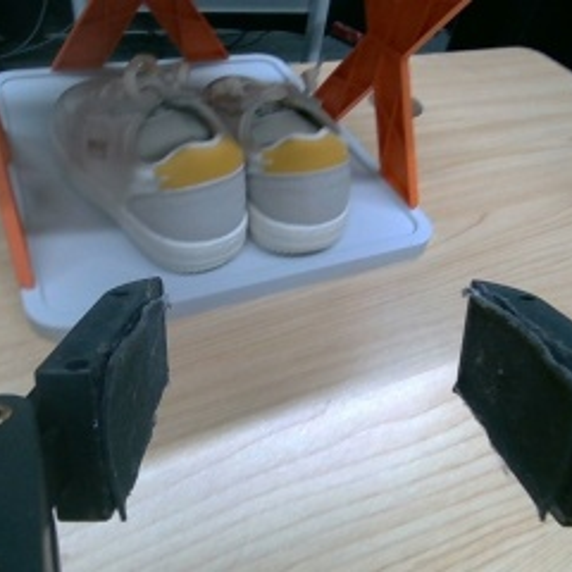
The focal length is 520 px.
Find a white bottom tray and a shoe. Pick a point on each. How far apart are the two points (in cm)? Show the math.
White bottom tray: pixel (86, 258), depth ≈ 27.8 cm
Shoe: pixel (146, 148), depth ≈ 24.9 cm
Offset in the image plane ≈ 6.4 cm
Depth offset = 27.8 - 24.9 = 2.9 cm
Straight-line distance = sqrt(offset in the image plane^2 + depth offset^2) = sqrt(6.4^2 + 2.9^2) = 7.0 cm
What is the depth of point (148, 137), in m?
0.254
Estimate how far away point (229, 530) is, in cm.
20.3
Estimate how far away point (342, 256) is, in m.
0.301
